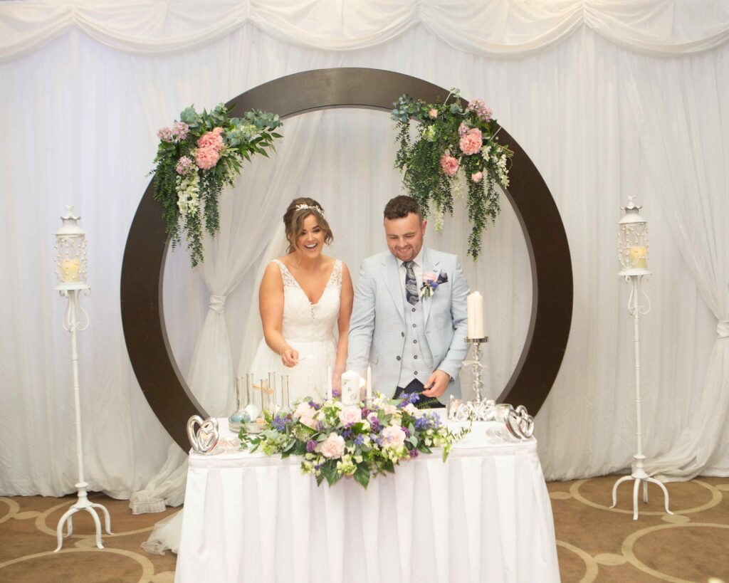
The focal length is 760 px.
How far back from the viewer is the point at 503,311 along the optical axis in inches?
181

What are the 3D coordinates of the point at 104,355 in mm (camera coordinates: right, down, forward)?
(-1553, 382, 4516)

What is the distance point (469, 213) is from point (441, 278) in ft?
2.53

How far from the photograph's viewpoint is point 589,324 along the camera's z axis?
15.3 ft

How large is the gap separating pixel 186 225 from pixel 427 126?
136 centimetres

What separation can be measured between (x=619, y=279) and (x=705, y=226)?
2.01 ft

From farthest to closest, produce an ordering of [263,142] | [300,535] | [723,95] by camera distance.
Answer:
[723,95] > [263,142] > [300,535]

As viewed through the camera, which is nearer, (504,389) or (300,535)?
(300,535)

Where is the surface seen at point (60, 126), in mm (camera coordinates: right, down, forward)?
(-1798, -976, 4469)

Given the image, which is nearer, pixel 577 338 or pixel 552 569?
pixel 552 569

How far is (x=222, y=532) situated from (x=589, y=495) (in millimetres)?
2585

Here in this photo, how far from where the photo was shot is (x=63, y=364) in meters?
4.56

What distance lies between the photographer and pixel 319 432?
2.48 m

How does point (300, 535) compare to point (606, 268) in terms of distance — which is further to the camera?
point (606, 268)

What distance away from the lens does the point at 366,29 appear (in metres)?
4.41

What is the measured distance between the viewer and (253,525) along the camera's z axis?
2533 millimetres

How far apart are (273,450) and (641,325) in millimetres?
2995

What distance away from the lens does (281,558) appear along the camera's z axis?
255cm

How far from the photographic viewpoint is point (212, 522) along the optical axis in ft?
8.26

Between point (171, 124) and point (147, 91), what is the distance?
0.77 ft

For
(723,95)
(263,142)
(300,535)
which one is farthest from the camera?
(723,95)

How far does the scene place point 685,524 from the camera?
3871mm

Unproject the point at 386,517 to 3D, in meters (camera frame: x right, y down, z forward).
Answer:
(0.07, 0.77, 2.58)
